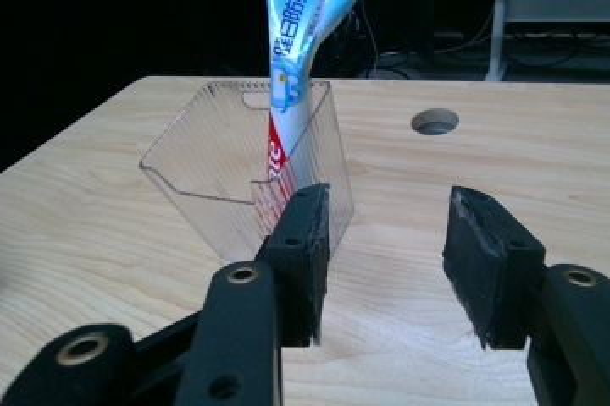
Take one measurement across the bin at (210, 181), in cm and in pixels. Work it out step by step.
True size ≈ 13.0 cm
Edge pixels: (150, 175), (344, 161)
Size in pixels = √((344 − 150)² + (175 − 161)²) = 195 px
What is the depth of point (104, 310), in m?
0.296
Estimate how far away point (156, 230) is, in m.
0.350
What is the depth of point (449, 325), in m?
0.233
